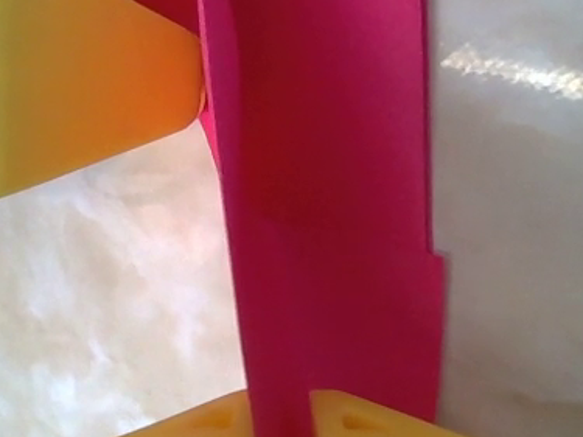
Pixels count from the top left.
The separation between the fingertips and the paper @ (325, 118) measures 4.6 cm.
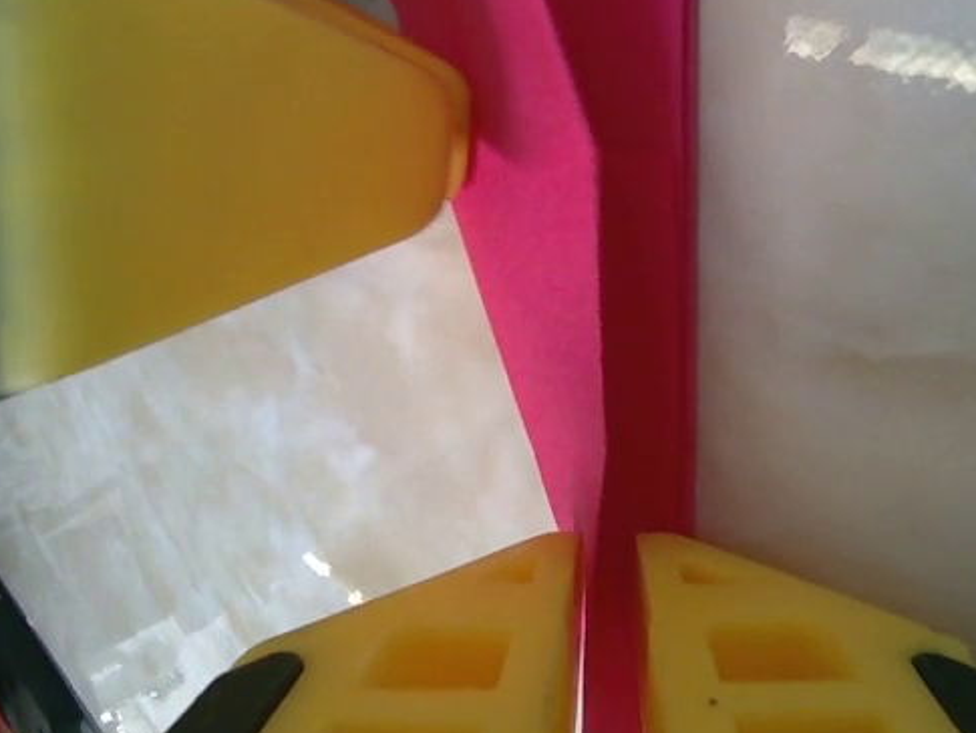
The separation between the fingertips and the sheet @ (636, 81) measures 5.6 cm.
